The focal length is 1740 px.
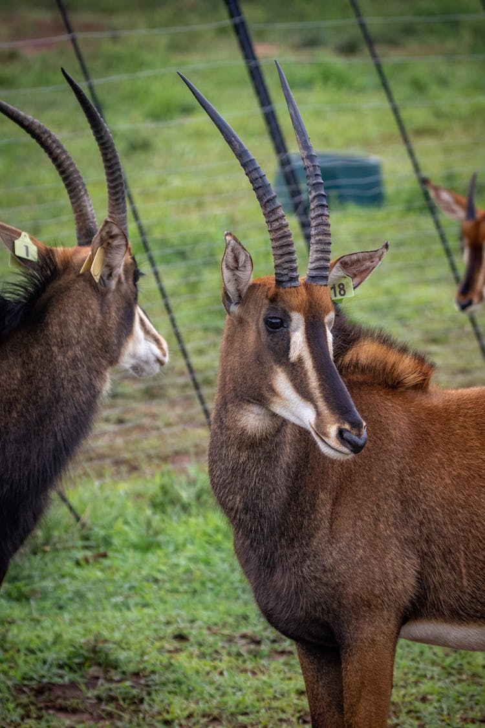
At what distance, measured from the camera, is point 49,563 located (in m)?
11.1

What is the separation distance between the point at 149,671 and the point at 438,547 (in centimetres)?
271

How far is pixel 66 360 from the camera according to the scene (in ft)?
26.6

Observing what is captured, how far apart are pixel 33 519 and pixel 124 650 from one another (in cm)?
138

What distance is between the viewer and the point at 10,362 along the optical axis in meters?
7.98

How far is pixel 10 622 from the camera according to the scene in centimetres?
979

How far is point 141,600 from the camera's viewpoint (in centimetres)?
1027

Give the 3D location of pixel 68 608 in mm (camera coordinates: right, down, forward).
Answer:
(-1014, 1427, 10172)

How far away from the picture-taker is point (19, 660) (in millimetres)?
8891

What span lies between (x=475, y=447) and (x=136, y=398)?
8.89 m

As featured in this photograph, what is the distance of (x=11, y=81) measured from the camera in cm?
2748

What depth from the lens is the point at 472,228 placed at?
15734 millimetres

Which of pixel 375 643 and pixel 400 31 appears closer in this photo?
pixel 375 643

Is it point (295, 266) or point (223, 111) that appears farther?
point (223, 111)

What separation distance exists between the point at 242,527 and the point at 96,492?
5581mm

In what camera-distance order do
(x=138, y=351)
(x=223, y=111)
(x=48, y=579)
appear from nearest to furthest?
(x=138, y=351) < (x=48, y=579) < (x=223, y=111)

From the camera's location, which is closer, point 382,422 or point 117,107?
point 382,422

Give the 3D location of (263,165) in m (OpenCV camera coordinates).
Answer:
(0.29, -2.76, 24.22)

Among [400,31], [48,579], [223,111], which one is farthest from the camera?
[400,31]

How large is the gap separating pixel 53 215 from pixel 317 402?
1489cm

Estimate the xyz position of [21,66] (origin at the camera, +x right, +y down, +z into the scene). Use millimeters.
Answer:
(-3688, -4956, 29094)

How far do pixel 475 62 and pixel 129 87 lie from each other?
775 centimetres

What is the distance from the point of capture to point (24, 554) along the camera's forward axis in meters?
11.2
